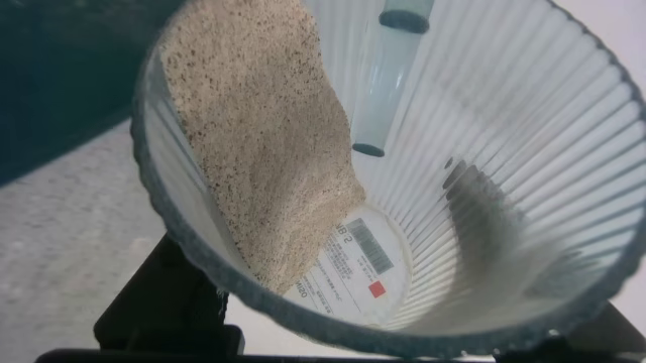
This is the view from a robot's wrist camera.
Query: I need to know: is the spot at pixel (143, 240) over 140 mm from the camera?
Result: Yes.
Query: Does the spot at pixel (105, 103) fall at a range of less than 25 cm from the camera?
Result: Yes.
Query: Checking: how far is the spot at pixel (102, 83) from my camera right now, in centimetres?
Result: 10.5
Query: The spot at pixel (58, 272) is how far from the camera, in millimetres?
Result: 225
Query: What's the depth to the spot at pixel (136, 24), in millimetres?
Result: 119
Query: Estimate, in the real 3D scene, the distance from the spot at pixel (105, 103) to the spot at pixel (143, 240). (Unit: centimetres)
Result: 25.7
